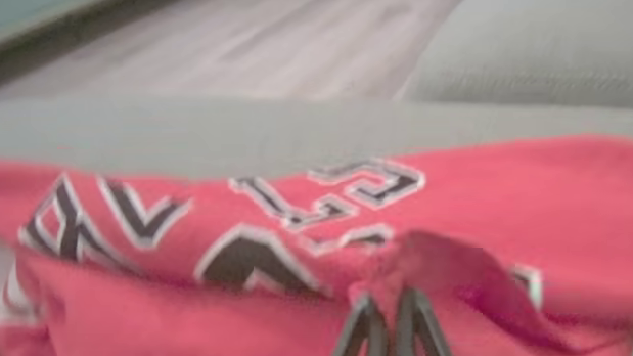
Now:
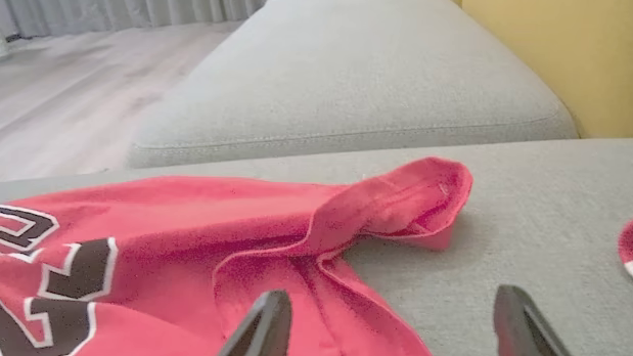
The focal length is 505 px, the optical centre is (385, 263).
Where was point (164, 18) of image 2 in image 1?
out of view
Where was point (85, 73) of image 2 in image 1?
out of view
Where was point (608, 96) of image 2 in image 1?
out of view
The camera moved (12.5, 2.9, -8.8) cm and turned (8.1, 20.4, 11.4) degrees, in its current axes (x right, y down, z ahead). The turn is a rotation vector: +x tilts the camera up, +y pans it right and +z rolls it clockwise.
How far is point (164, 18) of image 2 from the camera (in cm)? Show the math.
Same point in image 1: out of view, so can't triangulate
Estimated depth ≈ 331.8 cm
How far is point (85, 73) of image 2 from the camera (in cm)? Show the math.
Same point in image 1: out of view, so can't triangulate
Estimated depth ≈ 233.4 cm
